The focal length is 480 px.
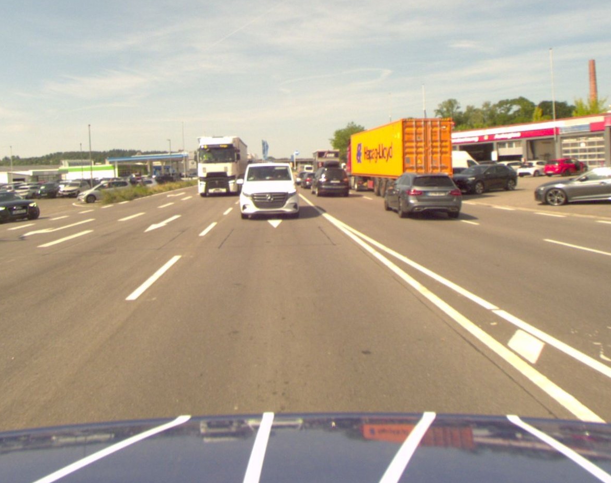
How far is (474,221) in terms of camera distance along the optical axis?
51.4ft

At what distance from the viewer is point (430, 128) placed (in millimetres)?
21845

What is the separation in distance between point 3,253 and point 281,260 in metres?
7.04

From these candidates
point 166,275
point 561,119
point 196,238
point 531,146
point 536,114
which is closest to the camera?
point 166,275

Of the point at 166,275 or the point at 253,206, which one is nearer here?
the point at 166,275

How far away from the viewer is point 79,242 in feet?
40.1

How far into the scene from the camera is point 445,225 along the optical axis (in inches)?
573

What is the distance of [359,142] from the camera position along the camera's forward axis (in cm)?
3197

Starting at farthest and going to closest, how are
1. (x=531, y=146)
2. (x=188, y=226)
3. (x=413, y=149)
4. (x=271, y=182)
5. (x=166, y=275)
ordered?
(x=531, y=146) > (x=413, y=149) > (x=271, y=182) > (x=188, y=226) > (x=166, y=275)

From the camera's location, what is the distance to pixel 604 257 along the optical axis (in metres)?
9.52

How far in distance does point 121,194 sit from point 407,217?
2028 cm

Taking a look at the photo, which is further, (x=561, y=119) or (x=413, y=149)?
(x=561, y=119)

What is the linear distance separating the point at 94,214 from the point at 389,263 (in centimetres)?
1664

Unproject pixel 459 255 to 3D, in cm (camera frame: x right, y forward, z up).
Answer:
(292, 962, -23)

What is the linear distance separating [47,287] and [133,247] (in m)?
3.77

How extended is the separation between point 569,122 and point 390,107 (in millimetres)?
24695

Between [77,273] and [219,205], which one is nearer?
[77,273]

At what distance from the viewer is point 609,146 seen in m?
43.0

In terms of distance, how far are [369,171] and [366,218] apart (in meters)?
13.8

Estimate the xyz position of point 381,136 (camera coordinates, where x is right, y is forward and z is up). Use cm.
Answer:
(415, 2645, 589)

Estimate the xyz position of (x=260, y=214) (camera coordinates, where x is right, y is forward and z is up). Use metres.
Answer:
(-1.48, 14.93, 0.90)

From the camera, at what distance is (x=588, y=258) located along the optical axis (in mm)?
9367

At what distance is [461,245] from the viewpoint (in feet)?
35.3
